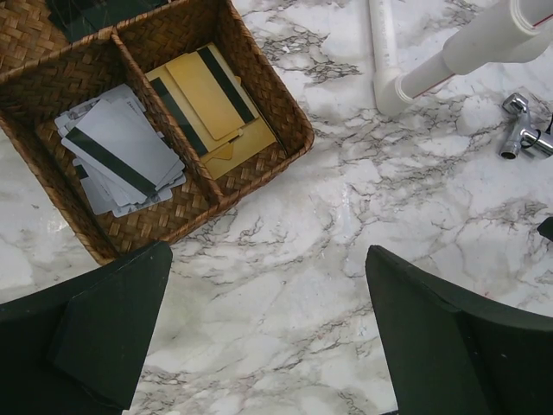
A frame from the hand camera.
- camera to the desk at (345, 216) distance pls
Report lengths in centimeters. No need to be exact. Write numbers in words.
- thirty-seven centimetres
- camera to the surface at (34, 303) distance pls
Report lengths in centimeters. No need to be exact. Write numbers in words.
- eight centimetres
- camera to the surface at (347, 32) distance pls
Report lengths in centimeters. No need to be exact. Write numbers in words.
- thirty-nine centimetres
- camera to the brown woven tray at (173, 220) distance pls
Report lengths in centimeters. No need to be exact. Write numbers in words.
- thirty-two centimetres
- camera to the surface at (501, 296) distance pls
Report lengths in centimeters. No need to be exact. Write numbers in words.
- forty-one centimetres
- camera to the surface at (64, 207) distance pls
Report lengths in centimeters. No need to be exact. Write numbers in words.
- twenty-two centimetres
